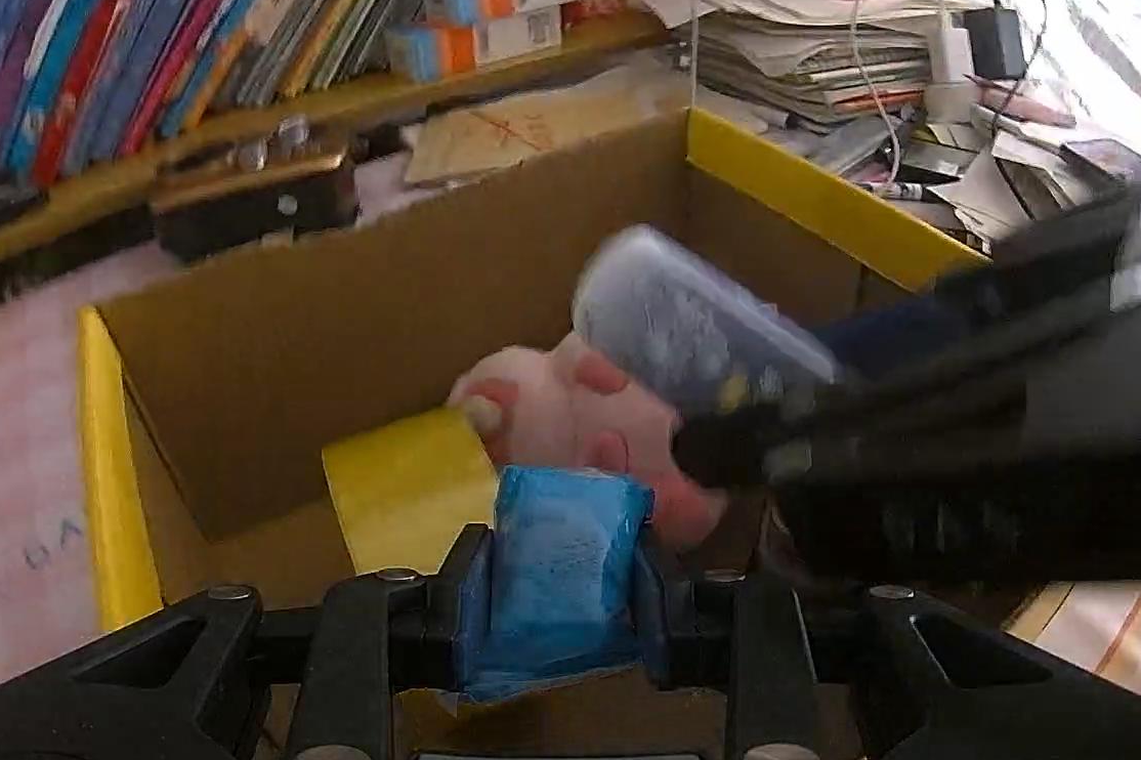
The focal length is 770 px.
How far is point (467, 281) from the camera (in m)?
0.27
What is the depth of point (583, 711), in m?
0.22
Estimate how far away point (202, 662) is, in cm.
7.3
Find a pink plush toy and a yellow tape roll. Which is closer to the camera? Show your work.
Pink plush toy: pixel (585, 408), depth ~ 24.0 cm
Yellow tape roll: pixel (411, 490), depth ~ 19.1 cm
Depths: 19.1 < 24.0
Closer: yellow tape roll
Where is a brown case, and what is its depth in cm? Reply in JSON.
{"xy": [257, 193], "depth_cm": 43.1}
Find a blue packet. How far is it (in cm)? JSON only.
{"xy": [559, 572], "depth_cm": 13.2}
